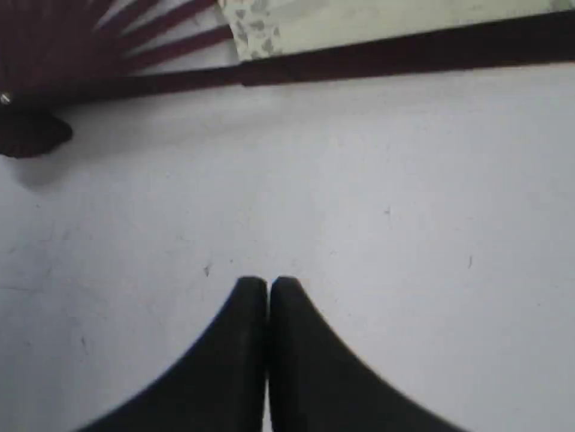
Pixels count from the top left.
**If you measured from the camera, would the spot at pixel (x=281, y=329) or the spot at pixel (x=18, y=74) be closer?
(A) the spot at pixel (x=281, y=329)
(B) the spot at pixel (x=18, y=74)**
(A) the spot at pixel (x=281, y=329)

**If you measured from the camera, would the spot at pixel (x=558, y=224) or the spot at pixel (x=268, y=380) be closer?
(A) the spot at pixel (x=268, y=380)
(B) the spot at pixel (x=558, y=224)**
(A) the spot at pixel (x=268, y=380)

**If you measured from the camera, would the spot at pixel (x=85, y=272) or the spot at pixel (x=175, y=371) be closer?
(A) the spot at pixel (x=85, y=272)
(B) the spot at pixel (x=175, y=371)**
(B) the spot at pixel (x=175, y=371)

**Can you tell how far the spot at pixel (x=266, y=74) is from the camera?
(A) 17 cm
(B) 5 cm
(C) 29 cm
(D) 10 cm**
(C) 29 cm

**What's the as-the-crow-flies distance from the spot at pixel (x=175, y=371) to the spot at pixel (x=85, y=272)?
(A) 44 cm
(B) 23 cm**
(B) 23 cm

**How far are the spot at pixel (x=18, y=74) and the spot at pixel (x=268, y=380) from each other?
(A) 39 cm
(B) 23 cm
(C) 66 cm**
(B) 23 cm

